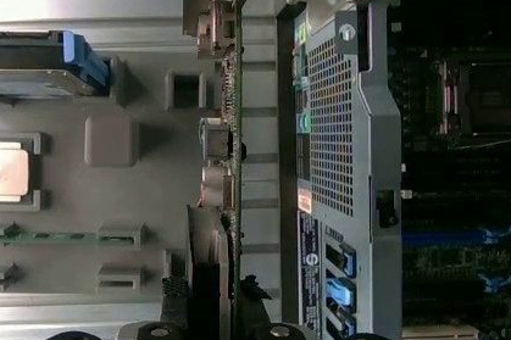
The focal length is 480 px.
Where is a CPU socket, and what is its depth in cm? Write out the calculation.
Position in the image: (489, 93)
Edge pixels: (488, 55), (492, 142)
Size in pixels = √((492 − 488)² + (142 − 55)²) = 87 px
True size ≈ 7.3 cm
Distance from the camera = focal length × true size ÷ size in pixels = 480 × 7.3 ÷ 87 = 40.3 cm
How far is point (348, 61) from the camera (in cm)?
28.0
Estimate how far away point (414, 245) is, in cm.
40.3
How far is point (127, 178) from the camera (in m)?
0.411
